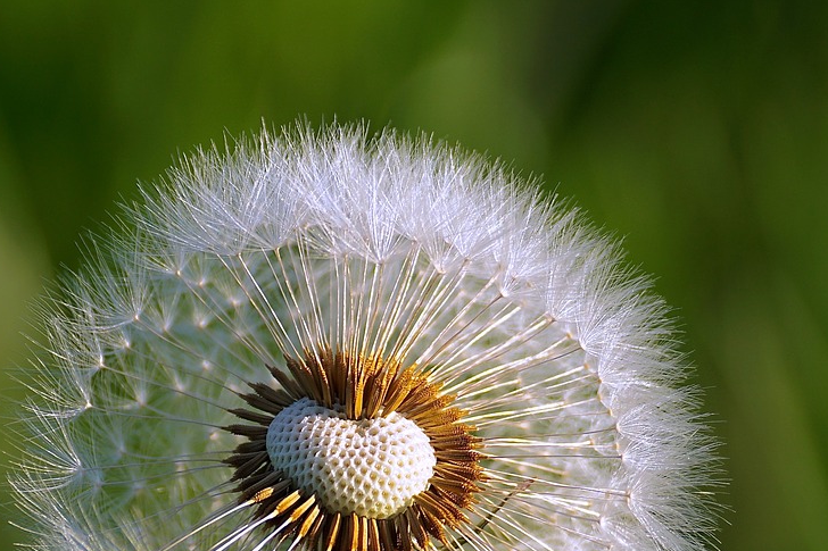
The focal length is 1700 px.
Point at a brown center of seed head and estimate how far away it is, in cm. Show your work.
Location: (364, 407)
Edges: (233, 412), (472, 500)
Size in pixels = sqrt((472 - 233)^2 + (500 - 412)^2) = 255 px
Actual size ≈ 1.7 cm
Distance from the camera = focal length * actual size / size in pixels = 1700 * 1.7 / 255 = 11.3 cm
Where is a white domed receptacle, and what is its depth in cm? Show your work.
Location: (352, 458)
Edges: (268, 436), (430, 478)
Size in pixels = sqrt((430 - 268)^2 + (478 - 436)^2) = 167 px
Actual size ≈ 1.0 cm
Distance from the camera = focal length * actual size / size in pixels = 1700 * 1.0 / 167 = 10.2 cm
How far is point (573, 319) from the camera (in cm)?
12.4
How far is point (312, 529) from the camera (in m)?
0.11
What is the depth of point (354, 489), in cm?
10.5
